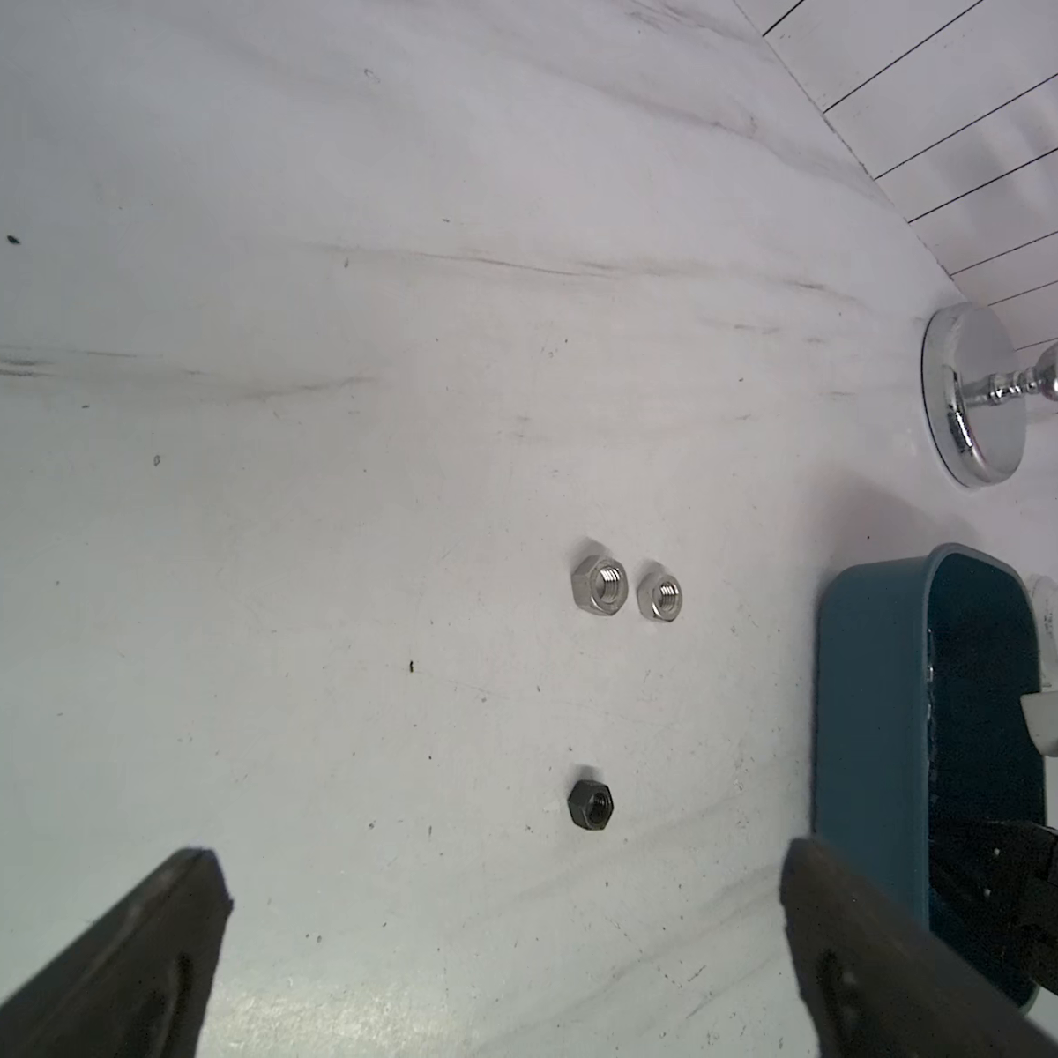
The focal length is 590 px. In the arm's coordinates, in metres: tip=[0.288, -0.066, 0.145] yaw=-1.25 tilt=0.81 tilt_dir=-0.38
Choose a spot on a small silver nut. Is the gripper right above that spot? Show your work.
Small silver nut: at (599, 575)
Going straight down, the gripper lands at: (265, 729)
Gap right in the picture ≈ 0.152 m
Gap up in the picture ≈ 0.051 m
Picture right, in the arm's axes = (cos(yaw), sin(yaw)) = (cos(-1.25), sin(-1.25)) = (0.315, -0.949)
Picture up, in the arm's axes = (-sin(yaw), cos(yaw)) = (0.949, 0.315)
Move = gap right · picture right + gap up · picture up = 0.152 · (0.315, -0.949) + 0.051 · (0.949, 0.315) = (0.096, -0.128) m
Target = tip + move = (0.288, -0.066) + (0.096, -0.128) = (0.384, -0.194) m
Length of the move = √(0.096² + (-0.128)²) = 0.160 m
Lined up (within 0.02 m)? 0.160 ≥ 0.02, so no
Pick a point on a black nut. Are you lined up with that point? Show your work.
Black nut: at (588, 799)
Going straight down, the gripper lands at: (265, 729)
Gap right in the picture ≈ 0.137 m
Gap up in the picture ≈ -0.041 m
Picture right, in the arm's axes = (cos(yaw), sin(yaw)) = (cos(-1.25), sin(-1.25)) = (0.315, -0.949)
Picture up, in the arm's axes = (-sin(yaw), cos(yaw)) = (0.949, 0.315)
Move = gap right · picture right + gap up · picture up = 0.137 · (0.315, -0.949) + (-0.041) · (0.949, 0.315) = (0.004, -0.143) m
Target = tip + move = (0.288, -0.066) + (0.004, -0.143) = (0.292, -0.209) m
Length of the move = √(0.004² + (-0.143)²) = 0.143 m
Lined up (within 0.02 m)? 0.143 ≥ 0.02, so no
